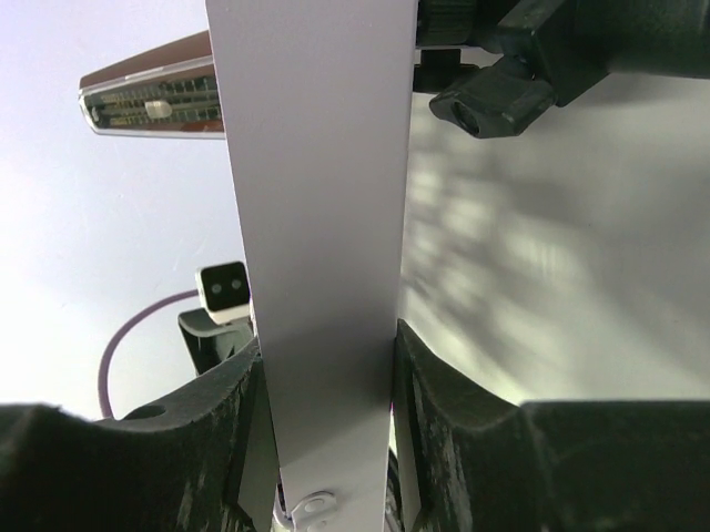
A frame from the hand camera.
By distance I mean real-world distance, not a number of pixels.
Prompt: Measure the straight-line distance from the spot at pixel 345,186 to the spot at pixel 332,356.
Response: 0.045 m

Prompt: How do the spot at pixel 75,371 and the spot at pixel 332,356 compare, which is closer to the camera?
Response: the spot at pixel 332,356

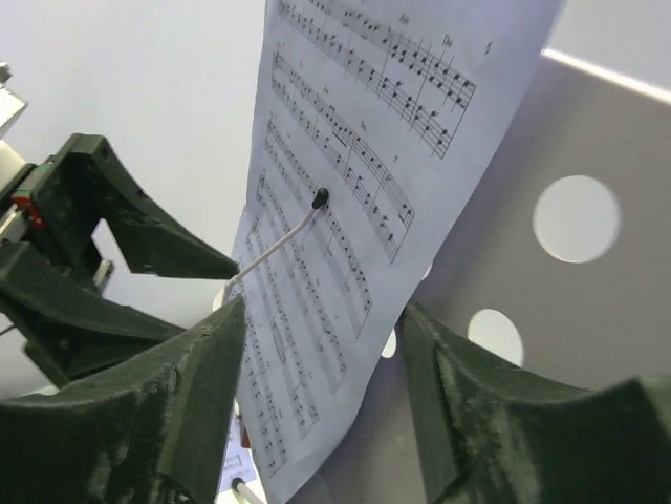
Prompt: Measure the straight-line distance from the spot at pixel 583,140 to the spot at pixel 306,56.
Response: 0.160 m

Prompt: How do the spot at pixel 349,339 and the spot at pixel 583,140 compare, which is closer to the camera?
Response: the spot at pixel 583,140

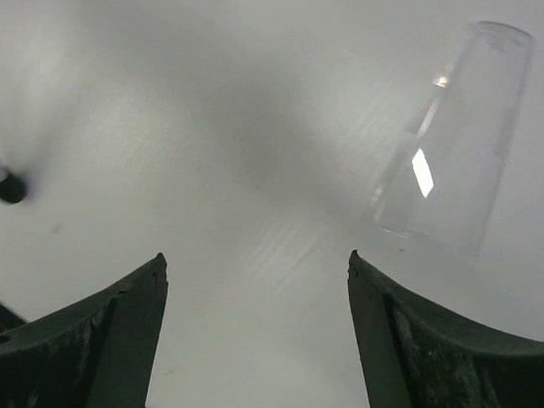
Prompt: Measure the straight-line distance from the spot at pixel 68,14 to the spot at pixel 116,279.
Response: 0.186 m

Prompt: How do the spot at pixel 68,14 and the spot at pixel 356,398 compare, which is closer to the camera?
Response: the spot at pixel 68,14

